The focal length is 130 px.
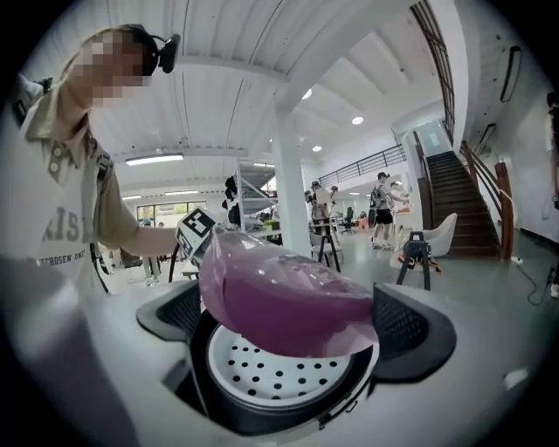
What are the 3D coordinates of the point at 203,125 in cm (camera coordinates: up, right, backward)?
(157.6, -132.0, -171.3)

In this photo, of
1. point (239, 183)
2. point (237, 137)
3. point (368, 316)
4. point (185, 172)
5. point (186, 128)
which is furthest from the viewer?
point (185, 172)

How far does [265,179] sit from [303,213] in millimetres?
950

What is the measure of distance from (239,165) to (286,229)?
0.889 metres

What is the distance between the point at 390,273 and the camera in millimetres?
1437

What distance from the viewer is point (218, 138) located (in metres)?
2.165

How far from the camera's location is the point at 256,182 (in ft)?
6.895

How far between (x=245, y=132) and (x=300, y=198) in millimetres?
1805

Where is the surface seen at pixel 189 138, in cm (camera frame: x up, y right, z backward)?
(152.9, -174.9, -192.6)

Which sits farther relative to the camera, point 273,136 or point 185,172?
point 185,172

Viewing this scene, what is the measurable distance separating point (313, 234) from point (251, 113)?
6.678 ft

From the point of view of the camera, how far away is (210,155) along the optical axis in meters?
2.430

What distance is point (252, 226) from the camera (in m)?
1.967

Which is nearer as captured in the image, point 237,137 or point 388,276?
point 388,276

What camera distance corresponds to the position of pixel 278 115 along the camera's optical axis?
1389 millimetres

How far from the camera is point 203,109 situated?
1.395 metres

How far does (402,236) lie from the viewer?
2.183 metres

